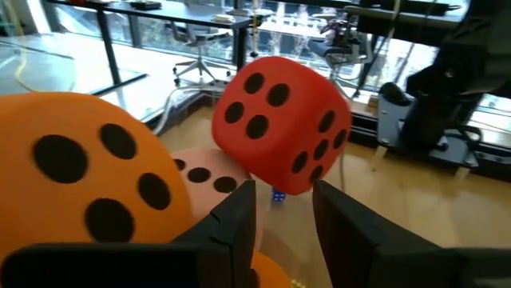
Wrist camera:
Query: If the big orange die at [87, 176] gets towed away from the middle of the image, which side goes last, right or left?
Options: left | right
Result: right
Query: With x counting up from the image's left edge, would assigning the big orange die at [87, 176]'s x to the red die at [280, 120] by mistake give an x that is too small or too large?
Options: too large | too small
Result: too small
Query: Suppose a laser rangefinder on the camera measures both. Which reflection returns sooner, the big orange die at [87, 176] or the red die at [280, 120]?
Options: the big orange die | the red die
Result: the big orange die
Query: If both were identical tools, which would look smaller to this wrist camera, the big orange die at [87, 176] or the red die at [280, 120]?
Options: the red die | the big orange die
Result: the red die
